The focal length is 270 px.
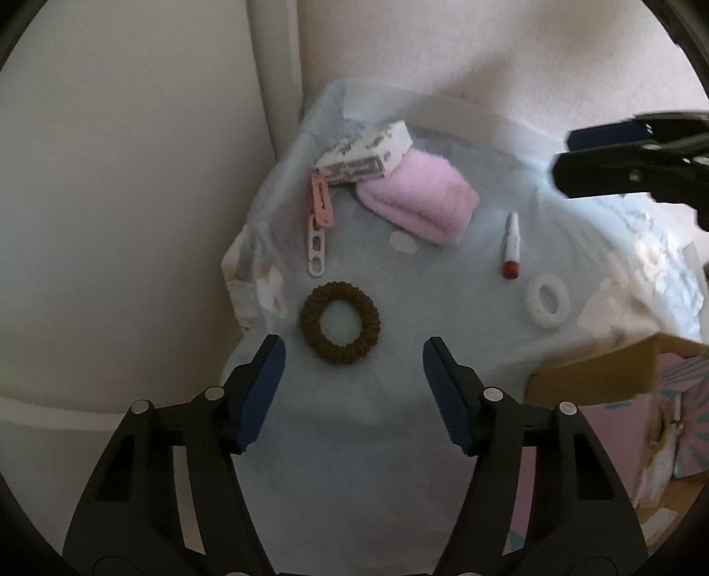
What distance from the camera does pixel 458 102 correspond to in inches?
8.92

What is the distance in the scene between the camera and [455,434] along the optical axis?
73 millimetres

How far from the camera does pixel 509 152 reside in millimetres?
256

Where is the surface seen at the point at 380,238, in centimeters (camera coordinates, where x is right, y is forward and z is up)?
(2.0, 19.7, 3.5)

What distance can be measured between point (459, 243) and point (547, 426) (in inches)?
6.28

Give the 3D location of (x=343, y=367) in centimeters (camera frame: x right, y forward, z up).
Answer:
(-0.5, 15.8, -4.9)

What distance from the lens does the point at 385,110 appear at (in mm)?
257

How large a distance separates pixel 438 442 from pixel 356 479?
54 millimetres

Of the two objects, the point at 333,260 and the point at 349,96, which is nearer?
the point at 333,260

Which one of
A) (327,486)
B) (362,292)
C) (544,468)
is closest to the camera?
(544,468)

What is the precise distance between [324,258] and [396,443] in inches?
5.10

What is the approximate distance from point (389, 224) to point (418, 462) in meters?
0.166

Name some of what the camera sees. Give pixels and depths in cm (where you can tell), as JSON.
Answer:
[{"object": "folded pink fluffy cloth", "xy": [419, 199], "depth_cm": 18.7}, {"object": "pink hair clip", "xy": [321, 199], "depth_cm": 19.7}, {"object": "brown cardboard box", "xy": [620, 372]}, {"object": "pale blue cloth", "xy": [354, 443], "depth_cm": 13.8}, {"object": "tube", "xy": [510, 251], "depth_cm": 19.6}, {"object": "brown scrunchie", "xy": [340, 323], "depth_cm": 17.0}]

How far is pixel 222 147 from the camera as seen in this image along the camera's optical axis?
180 millimetres

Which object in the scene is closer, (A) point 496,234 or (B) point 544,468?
(B) point 544,468

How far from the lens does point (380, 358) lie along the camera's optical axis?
0.528 feet

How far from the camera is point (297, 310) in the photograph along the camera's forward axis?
170 millimetres

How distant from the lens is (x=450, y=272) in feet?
0.613
